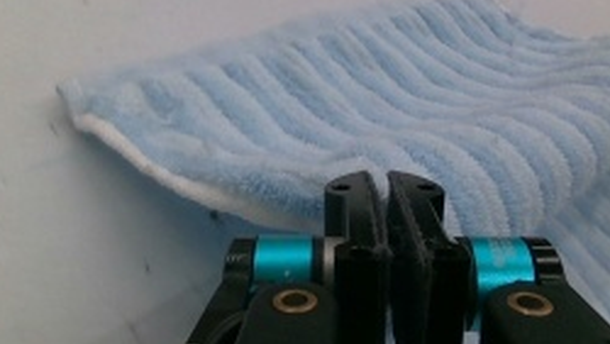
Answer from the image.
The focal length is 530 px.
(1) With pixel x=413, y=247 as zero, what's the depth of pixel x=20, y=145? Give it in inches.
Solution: 3.1
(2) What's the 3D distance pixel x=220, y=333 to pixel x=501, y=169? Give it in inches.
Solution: 4.8
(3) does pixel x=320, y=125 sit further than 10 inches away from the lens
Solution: no
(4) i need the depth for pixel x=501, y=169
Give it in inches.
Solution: 6.5
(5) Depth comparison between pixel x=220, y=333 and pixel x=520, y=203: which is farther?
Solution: pixel x=520, y=203
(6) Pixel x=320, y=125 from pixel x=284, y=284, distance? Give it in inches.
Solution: 5.0
